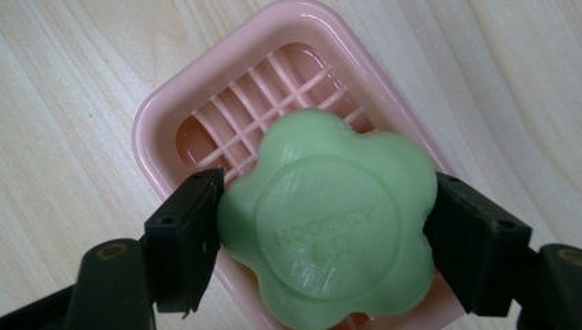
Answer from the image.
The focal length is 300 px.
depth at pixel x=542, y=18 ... 4.9 inches
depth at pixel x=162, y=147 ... 4.1 inches
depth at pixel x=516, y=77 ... 5.0 inches
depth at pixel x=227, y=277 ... 4.1 inches
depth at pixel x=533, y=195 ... 5.1 inches
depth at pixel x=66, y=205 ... 5.5 inches
